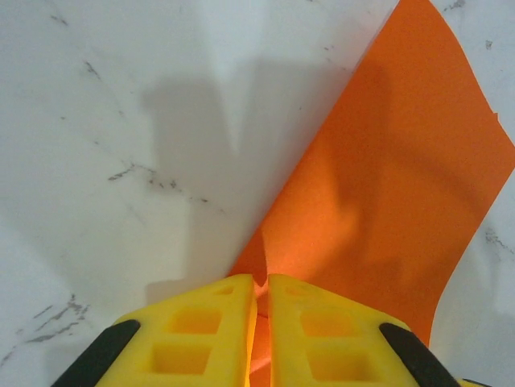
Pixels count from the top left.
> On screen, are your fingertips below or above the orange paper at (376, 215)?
below
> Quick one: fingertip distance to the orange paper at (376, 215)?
~46 millimetres
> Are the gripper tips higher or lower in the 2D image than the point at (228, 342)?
higher
